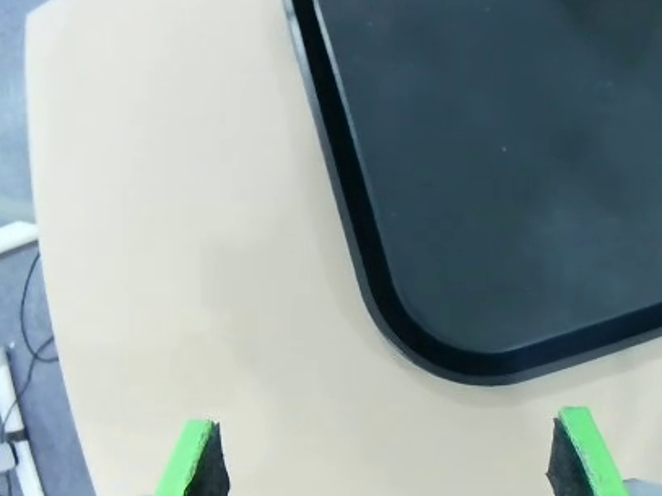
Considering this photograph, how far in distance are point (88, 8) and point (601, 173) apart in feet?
1.044

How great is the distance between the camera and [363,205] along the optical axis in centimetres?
27.6

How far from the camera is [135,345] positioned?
11.77 inches

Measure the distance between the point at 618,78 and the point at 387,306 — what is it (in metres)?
0.164

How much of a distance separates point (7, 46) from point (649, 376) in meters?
1.709

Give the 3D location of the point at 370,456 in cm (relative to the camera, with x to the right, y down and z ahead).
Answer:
(1.8, 9.9, 26.9)

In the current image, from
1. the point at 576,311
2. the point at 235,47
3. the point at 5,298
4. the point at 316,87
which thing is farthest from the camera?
the point at 5,298

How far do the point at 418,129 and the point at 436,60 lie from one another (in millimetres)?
38

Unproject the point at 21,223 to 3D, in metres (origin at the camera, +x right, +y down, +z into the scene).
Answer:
(-0.738, -0.062, 1.274)

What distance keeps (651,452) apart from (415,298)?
0.459ft

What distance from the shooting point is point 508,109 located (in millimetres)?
274

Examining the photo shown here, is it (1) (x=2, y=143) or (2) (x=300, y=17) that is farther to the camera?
(1) (x=2, y=143)

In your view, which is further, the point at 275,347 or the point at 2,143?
the point at 2,143

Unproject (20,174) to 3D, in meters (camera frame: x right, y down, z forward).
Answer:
(-0.790, -0.188, 1.348)

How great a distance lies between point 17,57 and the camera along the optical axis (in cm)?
140.5

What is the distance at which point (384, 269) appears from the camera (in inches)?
10.73

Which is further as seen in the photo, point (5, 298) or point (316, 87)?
point (5, 298)

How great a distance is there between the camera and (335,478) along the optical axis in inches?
10.67

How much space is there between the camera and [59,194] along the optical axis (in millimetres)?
321

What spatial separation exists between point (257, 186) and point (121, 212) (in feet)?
0.263

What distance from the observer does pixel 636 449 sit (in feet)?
0.803

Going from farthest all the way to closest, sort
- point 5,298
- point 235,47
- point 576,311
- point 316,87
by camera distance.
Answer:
point 5,298 > point 235,47 > point 316,87 > point 576,311

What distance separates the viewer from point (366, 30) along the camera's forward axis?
29.2 cm
